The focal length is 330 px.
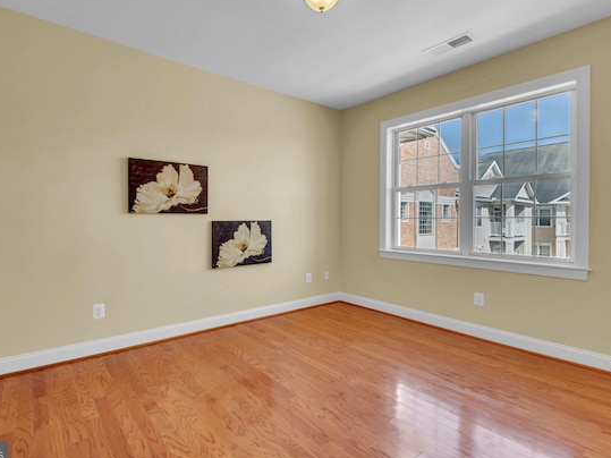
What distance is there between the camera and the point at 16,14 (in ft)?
7.68

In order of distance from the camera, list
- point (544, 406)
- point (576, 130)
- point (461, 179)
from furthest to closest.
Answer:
point (461, 179) → point (576, 130) → point (544, 406)

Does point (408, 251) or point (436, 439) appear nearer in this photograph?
point (436, 439)

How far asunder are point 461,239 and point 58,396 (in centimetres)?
365

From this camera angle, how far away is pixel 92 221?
106 inches

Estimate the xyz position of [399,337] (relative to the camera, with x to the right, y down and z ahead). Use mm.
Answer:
(926, 1070, 3320)

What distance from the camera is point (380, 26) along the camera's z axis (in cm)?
258

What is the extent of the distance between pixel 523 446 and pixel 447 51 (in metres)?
2.99

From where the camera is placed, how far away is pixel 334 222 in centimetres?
466

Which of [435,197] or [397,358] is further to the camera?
[435,197]

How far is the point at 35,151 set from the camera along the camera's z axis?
2441 millimetres

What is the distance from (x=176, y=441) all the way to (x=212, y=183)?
2.36 metres

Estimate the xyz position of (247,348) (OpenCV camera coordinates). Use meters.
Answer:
(-0.53, 1.08, 2.98)

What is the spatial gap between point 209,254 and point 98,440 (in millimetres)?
1920

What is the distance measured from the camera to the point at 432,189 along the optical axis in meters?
3.82

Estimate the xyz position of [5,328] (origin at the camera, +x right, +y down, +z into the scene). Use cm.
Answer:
(-222, 73, 236)

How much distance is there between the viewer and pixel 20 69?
7.80 feet

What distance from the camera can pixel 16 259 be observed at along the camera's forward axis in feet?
7.82

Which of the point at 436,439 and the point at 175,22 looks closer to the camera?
the point at 436,439

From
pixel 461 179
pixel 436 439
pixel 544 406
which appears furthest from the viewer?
pixel 461 179

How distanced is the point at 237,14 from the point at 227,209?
1826 millimetres

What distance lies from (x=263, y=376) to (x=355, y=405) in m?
0.72

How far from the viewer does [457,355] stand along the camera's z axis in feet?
9.53
